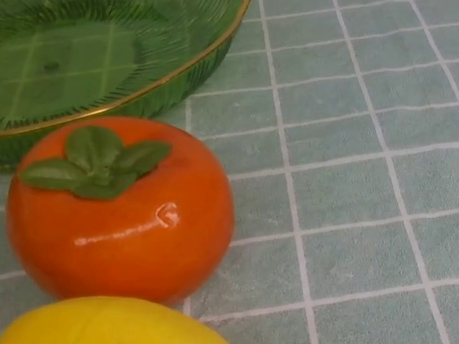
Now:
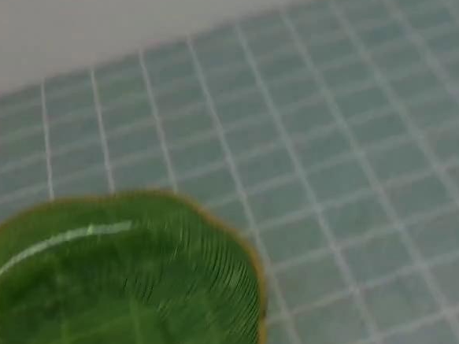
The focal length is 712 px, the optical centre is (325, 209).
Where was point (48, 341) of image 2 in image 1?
[13, 46]
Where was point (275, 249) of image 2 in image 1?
[273, 8]
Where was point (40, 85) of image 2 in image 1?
out of view
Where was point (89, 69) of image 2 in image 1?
out of view
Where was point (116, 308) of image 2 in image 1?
[92, 31]
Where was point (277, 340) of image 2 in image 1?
[253, 65]
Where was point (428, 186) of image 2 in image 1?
out of view
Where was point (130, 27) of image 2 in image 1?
out of view
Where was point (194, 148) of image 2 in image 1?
out of view
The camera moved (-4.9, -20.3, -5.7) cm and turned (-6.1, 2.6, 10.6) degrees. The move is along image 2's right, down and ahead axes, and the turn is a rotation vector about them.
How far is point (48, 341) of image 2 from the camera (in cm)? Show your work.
In image 1: (13, 46)
Lens distortion: small
Without the rotation = (13, 46) rotated by (6.1, -2.6, -10.6) degrees = (-69, 27)
Shift in y = 27 - 341 = -314 px
Pixels from centre = 27 - 209 = -182 px
Depth = (focal length · move down - pixels from centre · move ahead) / shift = (712 · (-20.3) - (-182) · (-5.7)) / (-314) = (-14453.6 - 1037.4) / (-314) = -15491 / (-314) = 49.3 cm
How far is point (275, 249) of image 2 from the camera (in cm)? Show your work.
In image 1: (273, 8)
Lens distortion: small
Without the rotation = (273, 8) rotated by (6.1, -2.6, -10.6) degrees = (193, -61)
Shift in y = -61 - 249 = -310 px
Pixels from centre = -61 - 209 = -270 px
Depth = (focal length · move down - pixels from centre · move ahead) / shift = (712 · (-20.3) - (-270) · (-5.7)) / (-310) = (-14453.6 - 1539) / (-310) = -15992.6 / (-310) = 51.6 cm
